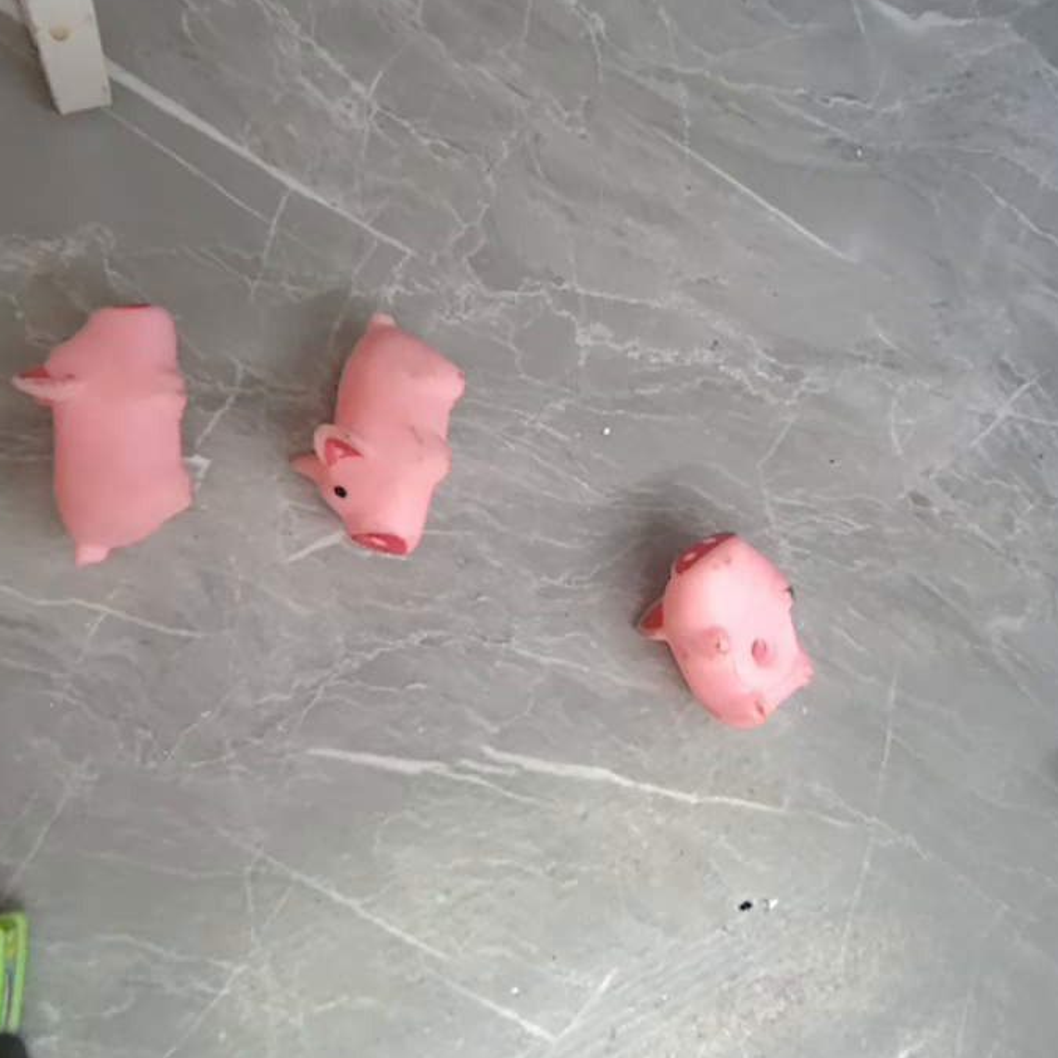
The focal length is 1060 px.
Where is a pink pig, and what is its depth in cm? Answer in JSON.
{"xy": [105, 382], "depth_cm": 20.8}
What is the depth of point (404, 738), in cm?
24.9
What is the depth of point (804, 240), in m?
0.302
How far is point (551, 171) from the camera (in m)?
0.278
